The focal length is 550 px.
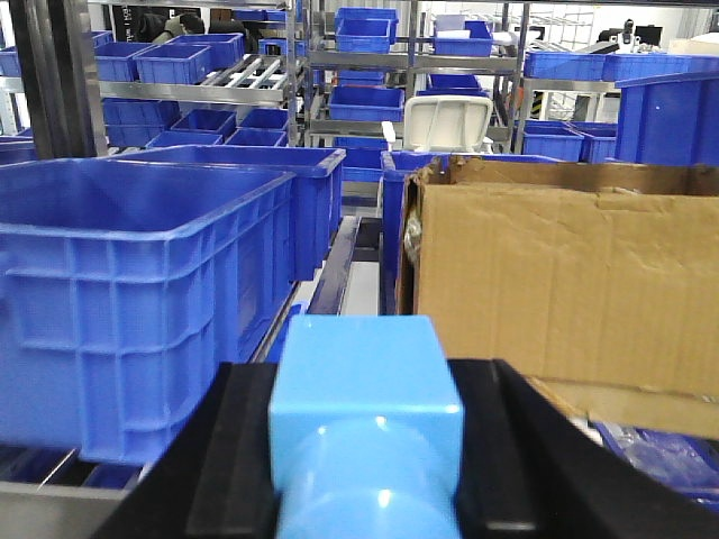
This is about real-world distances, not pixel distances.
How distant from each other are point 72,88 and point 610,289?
0.869 metres

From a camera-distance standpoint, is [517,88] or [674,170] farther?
[517,88]

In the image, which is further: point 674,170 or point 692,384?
point 674,170

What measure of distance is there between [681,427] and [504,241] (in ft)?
0.665

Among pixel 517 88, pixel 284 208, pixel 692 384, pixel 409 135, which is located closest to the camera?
pixel 692 384

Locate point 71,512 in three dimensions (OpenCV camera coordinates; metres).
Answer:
(-0.158, 0.144, 0.306)

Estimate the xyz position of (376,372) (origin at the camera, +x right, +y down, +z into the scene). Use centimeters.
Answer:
(0.3, 2.0, 9.1)

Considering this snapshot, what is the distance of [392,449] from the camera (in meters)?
0.082

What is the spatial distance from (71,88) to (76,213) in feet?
1.011

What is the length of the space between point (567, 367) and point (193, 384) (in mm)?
281

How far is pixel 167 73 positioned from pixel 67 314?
2406 mm

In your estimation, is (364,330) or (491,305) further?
(491,305)

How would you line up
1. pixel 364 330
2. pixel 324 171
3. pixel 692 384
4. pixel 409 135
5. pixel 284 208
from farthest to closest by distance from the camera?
pixel 409 135 → pixel 324 171 → pixel 284 208 → pixel 692 384 → pixel 364 330

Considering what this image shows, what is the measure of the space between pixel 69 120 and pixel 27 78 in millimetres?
84

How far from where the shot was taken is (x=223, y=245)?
0.421 m

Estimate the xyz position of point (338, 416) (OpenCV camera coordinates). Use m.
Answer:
(-0.003, 0.025, 0.083)

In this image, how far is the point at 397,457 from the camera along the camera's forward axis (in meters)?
0.082

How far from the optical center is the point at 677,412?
43.6 cm

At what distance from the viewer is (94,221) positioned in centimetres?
72.8

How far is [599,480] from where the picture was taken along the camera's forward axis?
0.233ft

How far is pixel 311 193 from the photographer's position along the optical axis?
732 mm

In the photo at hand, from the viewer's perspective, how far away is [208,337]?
405 millimetres

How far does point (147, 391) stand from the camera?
1.163ft
